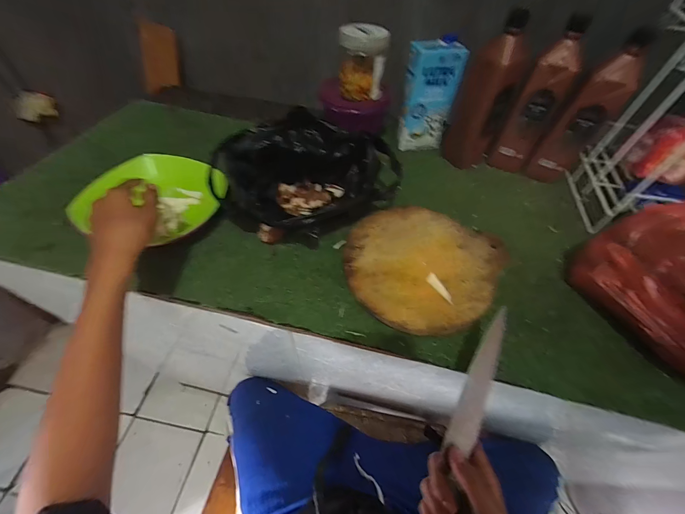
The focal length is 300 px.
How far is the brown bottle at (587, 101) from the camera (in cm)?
57.1
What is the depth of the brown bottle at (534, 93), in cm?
58.2
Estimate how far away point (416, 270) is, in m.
0.46
